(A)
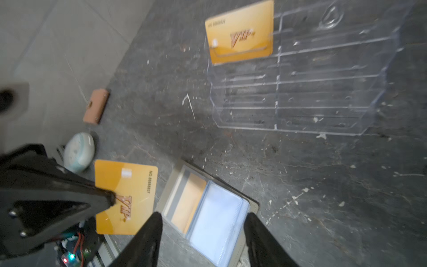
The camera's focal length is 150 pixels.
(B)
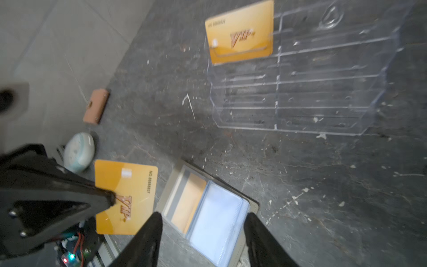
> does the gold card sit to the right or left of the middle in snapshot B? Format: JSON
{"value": "left"}
